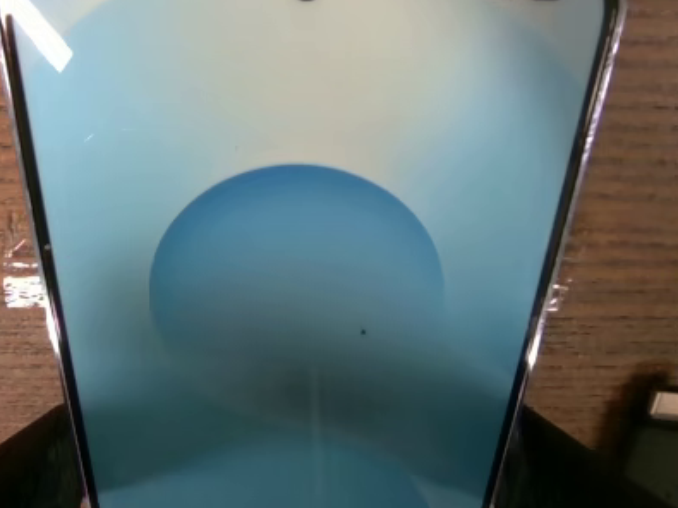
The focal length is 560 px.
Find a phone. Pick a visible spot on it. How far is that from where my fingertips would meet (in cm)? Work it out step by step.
Where the fingertips would meet: at (285, 434), depth ≈ 9.5 cm
Phone: at (299, 253), depth ≈ 7.3 cm
Ahead = object depth − fingertip depth = 7.3 − 9.5 = -2.2 cm
Right of the fingertips ≈ 0.2 cm
Down from the fingertips ≈ -3.2 cm
Straight-line distance = √(ahead² + right² + down²) = √((-2.2)² + 0.2² + (-3.2)²) = 3.9 cm
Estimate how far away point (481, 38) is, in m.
0.062
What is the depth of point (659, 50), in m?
0.072
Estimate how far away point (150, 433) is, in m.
0.083
